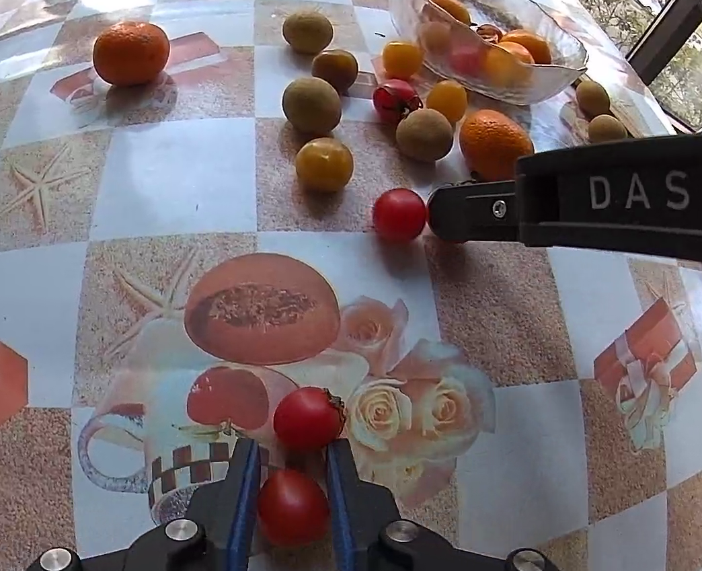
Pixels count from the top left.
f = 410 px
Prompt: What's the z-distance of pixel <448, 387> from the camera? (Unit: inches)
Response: 5.7 inches

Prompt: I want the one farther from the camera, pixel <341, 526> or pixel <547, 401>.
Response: pixel <547, 401>

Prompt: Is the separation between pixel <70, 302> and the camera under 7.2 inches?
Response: yes

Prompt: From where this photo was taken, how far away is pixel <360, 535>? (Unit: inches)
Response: 2.9 inches

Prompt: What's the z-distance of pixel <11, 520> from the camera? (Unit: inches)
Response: 3.5 inches

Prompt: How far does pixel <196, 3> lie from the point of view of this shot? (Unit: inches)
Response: 8.6 inches

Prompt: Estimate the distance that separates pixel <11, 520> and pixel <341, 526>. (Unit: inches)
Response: 4.6 inches

